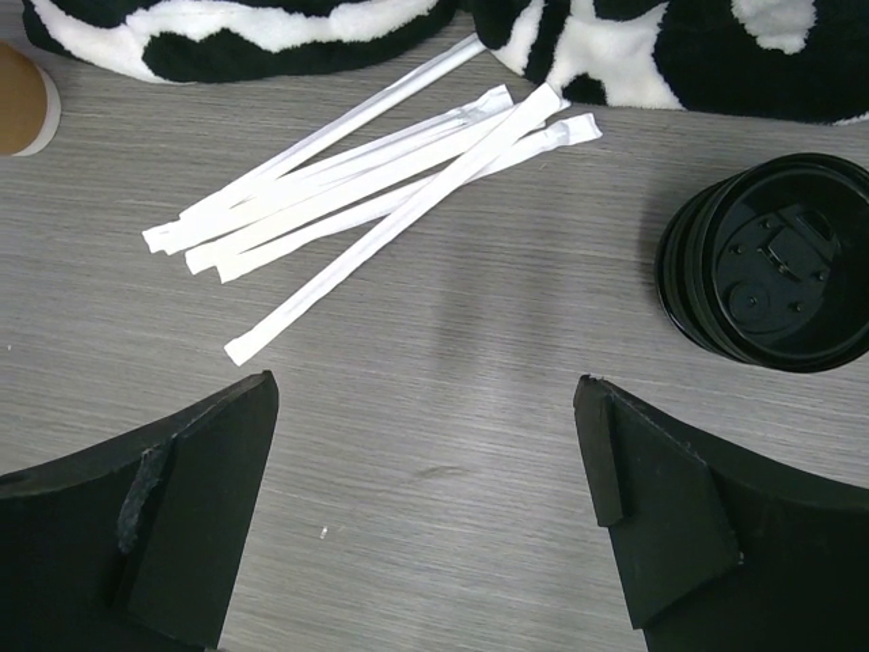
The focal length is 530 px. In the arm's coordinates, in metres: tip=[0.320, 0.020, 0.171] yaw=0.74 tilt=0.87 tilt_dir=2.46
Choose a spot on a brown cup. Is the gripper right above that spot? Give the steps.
Brown cup: pixel (29, 91)
Where the gripper would land: (479, 351)
Offset right in the picture ≈ -0.269 m
Offset up in the picture ≈ 0.153 m
Picture right, in the arm's axes = (cos(yaw), sin(yaw)) = (cos(0.74), sin(0.74)) = (0.738, 0.674)
Picture up, in the arm's axes = (-sin(yaw), cos(yaw)) = (-0.674, 0.738)
Move = offset right × picture right + offset up × picture up = -0.269 × (0.738, 0.674) + 0.153 × (-0.674, 0.738) = (-0.302, -0.068) m
New position = tip + move = (0.320, 0.020) + (-0.302, -0.068) = (0.018, -0.048) m
Length of the move = √((-0.302)² + (-0.068)²) = 0.310 m
Lined up (within 0.02 m)? 0.310 ≥ 0.02, so no
